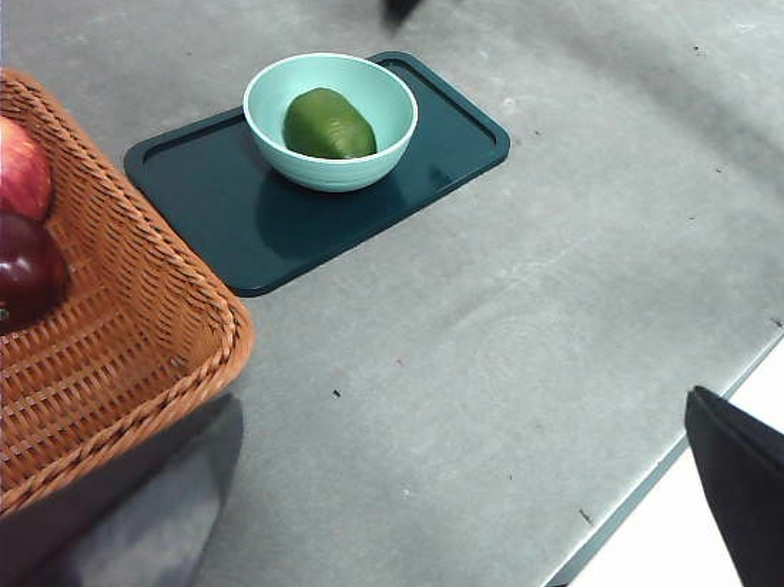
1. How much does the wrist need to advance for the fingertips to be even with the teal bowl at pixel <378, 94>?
40.4 cm
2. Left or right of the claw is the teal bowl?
Left
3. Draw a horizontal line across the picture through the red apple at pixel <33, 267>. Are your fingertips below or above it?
Below
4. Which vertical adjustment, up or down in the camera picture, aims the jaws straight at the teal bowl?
Up
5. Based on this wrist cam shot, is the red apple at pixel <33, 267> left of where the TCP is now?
Yes
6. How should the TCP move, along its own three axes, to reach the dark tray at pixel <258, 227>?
14.5 cm to the left; 6.9 cm down; 32.0 cm forward
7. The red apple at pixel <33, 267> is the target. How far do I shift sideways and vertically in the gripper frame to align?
23.0 cm to the left; 5.6 cm down
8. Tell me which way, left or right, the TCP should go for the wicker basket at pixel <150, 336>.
Left
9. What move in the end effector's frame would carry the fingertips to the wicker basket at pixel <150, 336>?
18.4 cm to the left; 10.6 cm down; 23.0 cm forward
